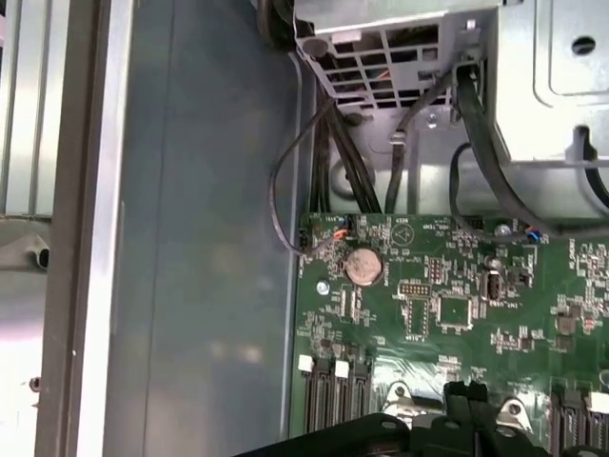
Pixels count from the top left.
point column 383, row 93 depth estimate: 0.19 metres
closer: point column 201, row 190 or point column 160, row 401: point column 160, row 401
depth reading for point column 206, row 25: 0.14 metres
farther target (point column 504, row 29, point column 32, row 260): point column 32, row 260
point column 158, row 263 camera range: 0.11 metres
